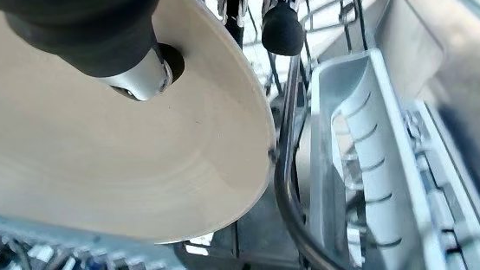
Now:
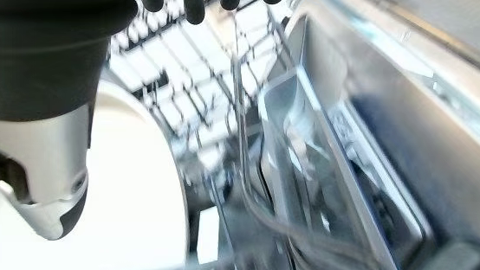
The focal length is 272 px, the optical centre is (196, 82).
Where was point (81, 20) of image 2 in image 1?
on the gripper
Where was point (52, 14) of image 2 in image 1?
on the gripper
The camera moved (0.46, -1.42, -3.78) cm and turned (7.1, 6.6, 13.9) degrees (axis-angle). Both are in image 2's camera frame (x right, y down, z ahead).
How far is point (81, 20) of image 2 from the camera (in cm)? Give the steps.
In image 1: it moves with the camera, so can't triangulate
Depth ≈ 5.6 cm
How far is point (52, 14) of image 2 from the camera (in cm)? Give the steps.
In image 1: it moves with the camera, so can't triangulate
Depth ≈ 5.3 cm
